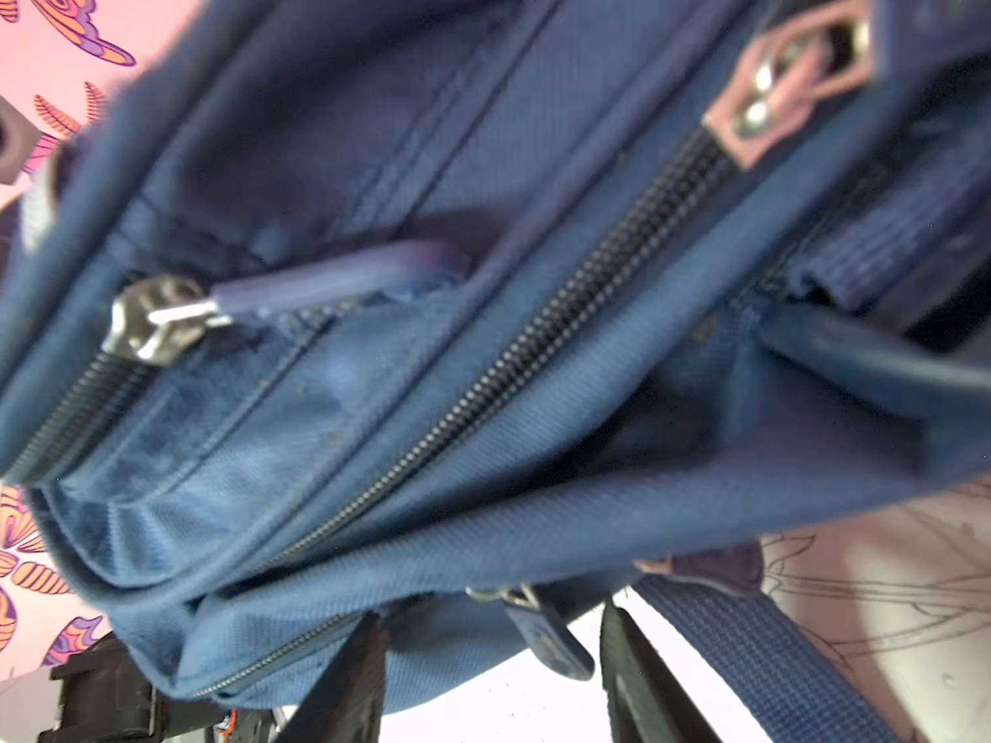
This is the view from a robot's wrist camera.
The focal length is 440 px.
Up or down in image to aim the gripper at the backpack strap @ [837, 742]: down
L/R offset from the gripper to the backpack strap @ [837, 742]: right 0.08 m
camera-to-backpack strap @ [837, 742] distance: 0.10 m
